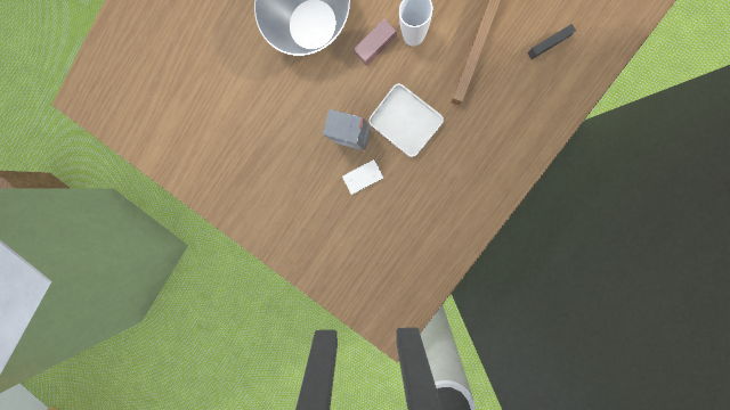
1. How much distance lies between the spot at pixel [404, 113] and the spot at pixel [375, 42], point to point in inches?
5 inches
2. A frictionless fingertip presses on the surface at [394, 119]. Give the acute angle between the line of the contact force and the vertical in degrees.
0°
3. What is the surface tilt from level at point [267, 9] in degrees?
60°
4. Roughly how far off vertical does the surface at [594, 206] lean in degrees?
0°
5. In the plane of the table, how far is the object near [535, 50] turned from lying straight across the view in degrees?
30°
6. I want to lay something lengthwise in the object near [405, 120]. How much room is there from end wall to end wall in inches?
4 inches
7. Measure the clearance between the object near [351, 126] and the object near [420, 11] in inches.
6 inches
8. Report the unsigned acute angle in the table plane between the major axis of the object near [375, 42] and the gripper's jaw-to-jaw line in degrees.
41°
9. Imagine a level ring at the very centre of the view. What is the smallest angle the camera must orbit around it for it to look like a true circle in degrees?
8°
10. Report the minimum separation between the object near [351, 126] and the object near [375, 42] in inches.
4 inches
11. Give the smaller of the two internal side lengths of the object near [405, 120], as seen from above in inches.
3 inches
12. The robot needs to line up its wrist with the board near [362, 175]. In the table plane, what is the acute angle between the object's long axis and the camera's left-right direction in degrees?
27°
